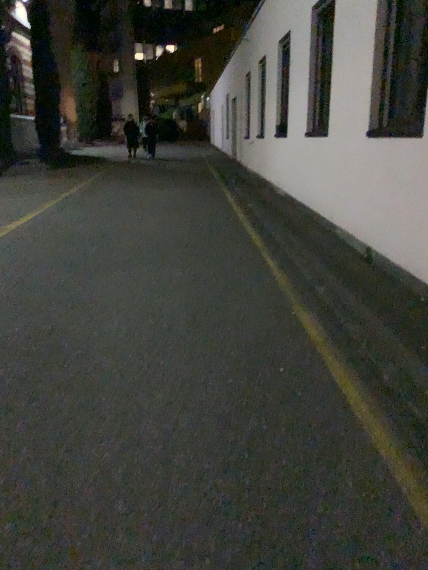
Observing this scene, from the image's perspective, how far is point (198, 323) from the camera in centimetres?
346

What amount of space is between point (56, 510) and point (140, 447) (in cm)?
45

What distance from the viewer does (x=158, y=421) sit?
2.30 m

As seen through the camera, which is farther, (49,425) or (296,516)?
(49,425)

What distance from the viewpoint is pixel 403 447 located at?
7.05ft

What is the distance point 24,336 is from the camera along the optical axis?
321 centimetres

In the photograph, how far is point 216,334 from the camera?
3285 millimetres

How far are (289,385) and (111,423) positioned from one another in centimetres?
100

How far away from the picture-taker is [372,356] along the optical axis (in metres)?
2.98

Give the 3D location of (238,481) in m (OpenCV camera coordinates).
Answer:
(0.10, 0.82, 1.92)

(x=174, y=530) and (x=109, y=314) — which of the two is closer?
(x=174, y=530)

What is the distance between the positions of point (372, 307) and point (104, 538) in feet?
8.82

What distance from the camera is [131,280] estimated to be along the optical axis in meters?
4.31

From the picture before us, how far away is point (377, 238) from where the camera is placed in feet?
14.6

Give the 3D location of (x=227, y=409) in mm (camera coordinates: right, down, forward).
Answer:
(73, 669, 2404)

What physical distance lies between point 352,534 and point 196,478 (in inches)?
24.6

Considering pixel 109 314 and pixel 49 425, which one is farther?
pixel 109 314

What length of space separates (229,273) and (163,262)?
0.75 m

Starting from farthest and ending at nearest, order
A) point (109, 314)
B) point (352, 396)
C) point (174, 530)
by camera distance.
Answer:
point (109, 314) → point (352, 396) → point (174, 530)

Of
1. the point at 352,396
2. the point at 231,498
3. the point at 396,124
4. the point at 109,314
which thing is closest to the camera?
the point at 231,498

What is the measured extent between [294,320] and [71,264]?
2.37m

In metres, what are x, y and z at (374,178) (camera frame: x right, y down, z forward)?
(1.53, -0.95, 4.46)

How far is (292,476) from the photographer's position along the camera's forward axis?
1.95 metres
